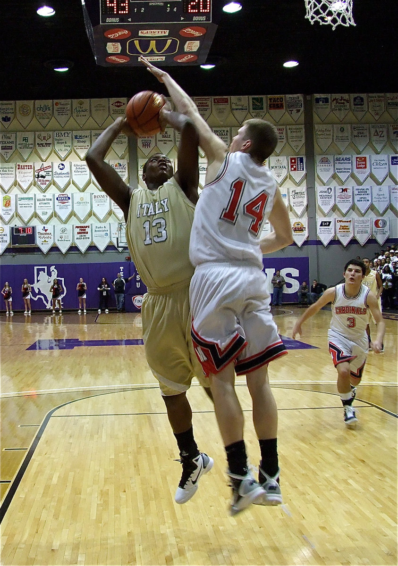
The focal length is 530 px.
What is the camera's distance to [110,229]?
20219 mm

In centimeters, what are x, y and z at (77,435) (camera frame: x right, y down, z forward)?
(-111, 139, 484)

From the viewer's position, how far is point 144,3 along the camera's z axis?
6.90 meters

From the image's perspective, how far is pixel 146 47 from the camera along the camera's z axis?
292 inches

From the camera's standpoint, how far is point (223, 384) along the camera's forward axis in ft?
8.28

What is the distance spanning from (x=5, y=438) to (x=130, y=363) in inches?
151

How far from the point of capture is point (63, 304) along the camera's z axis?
2034 centimetres

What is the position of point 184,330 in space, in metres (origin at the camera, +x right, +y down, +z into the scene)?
(-0.08, 0.27, 2.93)

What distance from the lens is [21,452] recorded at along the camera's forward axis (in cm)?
439

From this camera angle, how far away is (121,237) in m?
20.0

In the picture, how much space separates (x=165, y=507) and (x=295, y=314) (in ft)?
44.4

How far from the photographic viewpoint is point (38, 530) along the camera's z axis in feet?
10.0

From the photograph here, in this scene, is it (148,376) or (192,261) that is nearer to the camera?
(192,261)

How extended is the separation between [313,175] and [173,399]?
739 inches

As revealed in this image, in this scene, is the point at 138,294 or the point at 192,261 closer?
the point at 192,261

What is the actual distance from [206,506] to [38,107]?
1973cm

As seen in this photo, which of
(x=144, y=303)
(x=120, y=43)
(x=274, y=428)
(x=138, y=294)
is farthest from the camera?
(x=138, y=294)

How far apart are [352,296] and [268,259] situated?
1509 cm

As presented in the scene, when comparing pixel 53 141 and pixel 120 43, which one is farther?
pixel 53 141

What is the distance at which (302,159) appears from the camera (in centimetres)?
2064

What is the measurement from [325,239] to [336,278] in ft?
5.25

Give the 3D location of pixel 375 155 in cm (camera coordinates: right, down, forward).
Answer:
(687, -496, 2064)

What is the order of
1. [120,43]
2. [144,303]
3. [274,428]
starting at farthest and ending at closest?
[120,43]
[144,303]
[274,428]
